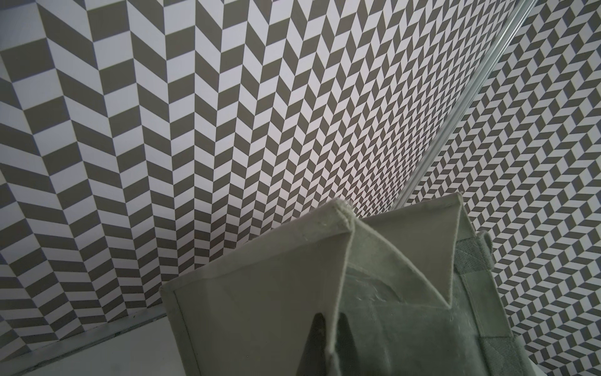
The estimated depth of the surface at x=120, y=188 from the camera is 0.244 m.
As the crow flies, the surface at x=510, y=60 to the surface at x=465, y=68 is 0.126 m.
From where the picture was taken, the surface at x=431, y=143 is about 0.708 m away.
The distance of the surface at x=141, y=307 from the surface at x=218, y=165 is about 0.280 m.
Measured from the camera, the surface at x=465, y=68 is 0.555 m away.
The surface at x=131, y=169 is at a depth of 0.241 m.
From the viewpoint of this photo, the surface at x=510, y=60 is 0.561 m away.
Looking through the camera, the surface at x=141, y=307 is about 0.363 m away.
